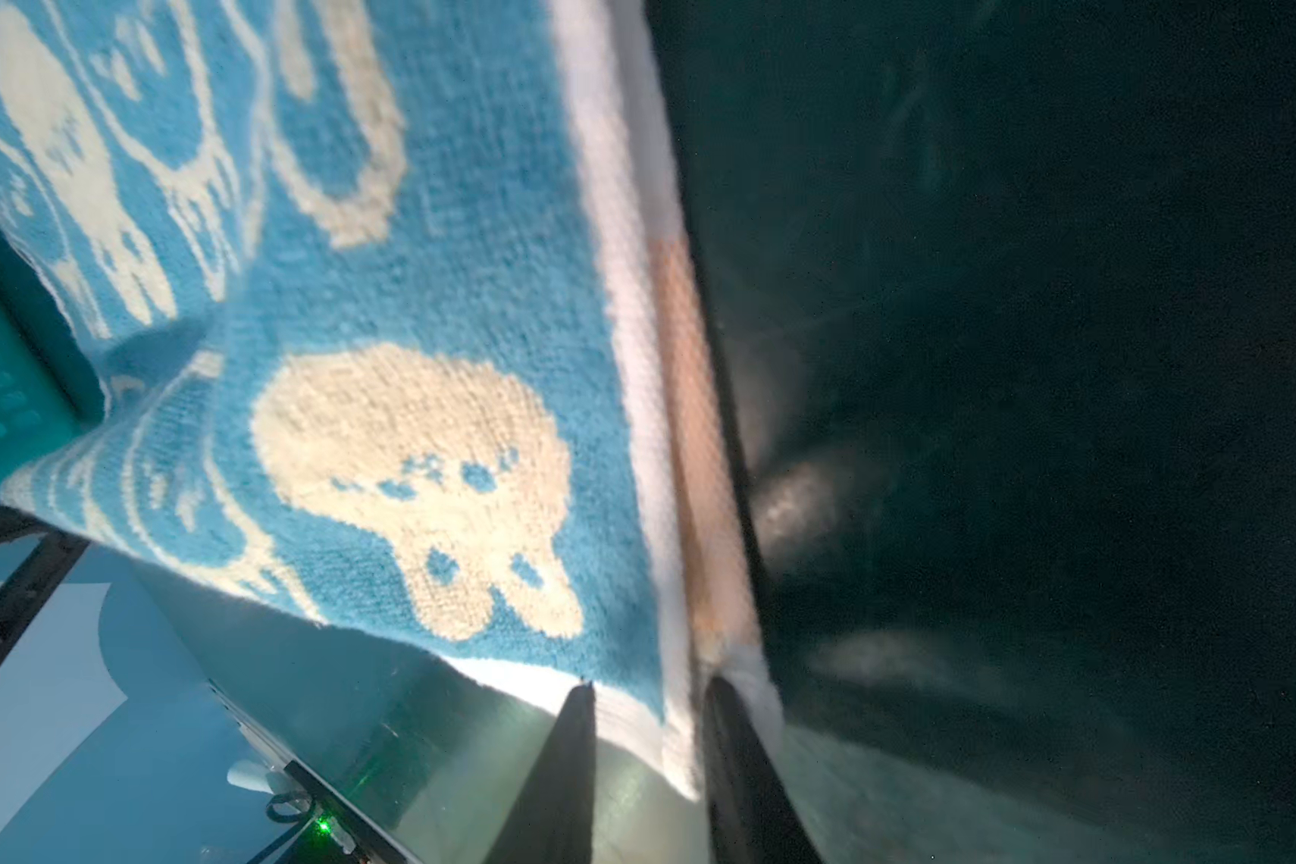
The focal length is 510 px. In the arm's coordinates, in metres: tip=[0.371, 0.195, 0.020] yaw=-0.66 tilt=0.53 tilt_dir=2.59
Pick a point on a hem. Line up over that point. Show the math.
Hem: at (677, 733)
Where the gripper would land: (638, 709)
Gap right in the picture ≈ 0.008 m
Gap up in the picture ≈ -0.002 m
Picture right, in the arm's axes = (cos(yaw), sin(yaw)) = (cos(-0.66), sin(-0.66)) = (0.790, -0.613)
Picture up, in the arm's axes = (-sin(yaw), cos(yaw)) = (0.613, 0.790)
Move = gap right * picture right + gap up * picture up = 0.008 * (0.790, -0.613) + (-0.002) * (0.613, 0.790) = (0.005, -0.006) m
Goal = tip + move = (0.371, 0.195) + (0.005, -0.006) = (0.376, 0.189) m
Distance to move = sqrt(0.005^2 + (-0.006)^2) = 0.008 m
Lined up to begin with (within 0.02 m)? 0.008 < 0.02, so yes
